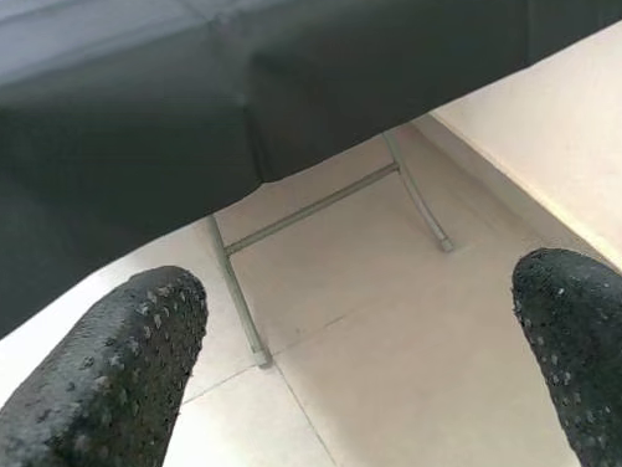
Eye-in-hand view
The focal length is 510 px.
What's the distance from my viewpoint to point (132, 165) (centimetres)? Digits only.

27.4

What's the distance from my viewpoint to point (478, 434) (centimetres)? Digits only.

79.1

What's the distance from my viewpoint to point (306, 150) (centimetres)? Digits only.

31.9

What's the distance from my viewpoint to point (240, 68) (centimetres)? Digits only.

28.0

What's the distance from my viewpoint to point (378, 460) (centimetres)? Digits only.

77.9

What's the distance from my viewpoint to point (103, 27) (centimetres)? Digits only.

28.6

